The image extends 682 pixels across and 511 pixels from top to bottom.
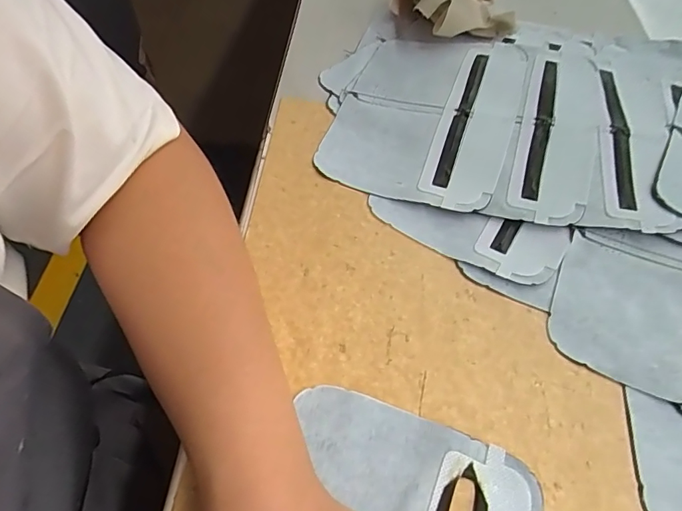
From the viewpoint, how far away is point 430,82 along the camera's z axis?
39.3 centimetres

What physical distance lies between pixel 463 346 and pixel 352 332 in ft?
0.21

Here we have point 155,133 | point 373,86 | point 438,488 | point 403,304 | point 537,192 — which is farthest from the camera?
point 373,86

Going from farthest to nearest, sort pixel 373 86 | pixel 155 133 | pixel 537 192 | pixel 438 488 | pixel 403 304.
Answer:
pixel 373 86 > pixel 537 192 > pixel 403 304 > pixel 155 133 > pixel 438 488

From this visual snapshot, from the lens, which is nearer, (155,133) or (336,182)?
(155,133)

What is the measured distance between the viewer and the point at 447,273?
1.000 ft

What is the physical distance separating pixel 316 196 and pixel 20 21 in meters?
0.19

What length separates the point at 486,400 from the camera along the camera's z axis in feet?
0.84

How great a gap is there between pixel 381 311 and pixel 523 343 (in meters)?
0.08

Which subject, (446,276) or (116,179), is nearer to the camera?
(116,179)

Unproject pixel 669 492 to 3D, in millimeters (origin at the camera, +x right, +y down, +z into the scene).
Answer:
(158, 114, 234)

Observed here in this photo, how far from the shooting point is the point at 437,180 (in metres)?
0.34

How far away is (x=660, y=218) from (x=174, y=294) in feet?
0.98

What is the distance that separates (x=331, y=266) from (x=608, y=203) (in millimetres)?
188

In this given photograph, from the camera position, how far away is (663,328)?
27.9 centimetres

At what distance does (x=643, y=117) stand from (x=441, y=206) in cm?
17.4

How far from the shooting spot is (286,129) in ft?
1.22

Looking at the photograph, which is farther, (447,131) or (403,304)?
(447,131)

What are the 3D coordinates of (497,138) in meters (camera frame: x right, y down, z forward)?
(0.112, -0.084, 0.349)

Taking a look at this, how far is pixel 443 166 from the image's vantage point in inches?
13.46

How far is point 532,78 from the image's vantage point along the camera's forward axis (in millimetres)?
380

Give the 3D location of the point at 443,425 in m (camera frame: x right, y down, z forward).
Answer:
(0.052, 0.086, 0.246)

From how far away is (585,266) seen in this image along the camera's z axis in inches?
12.03
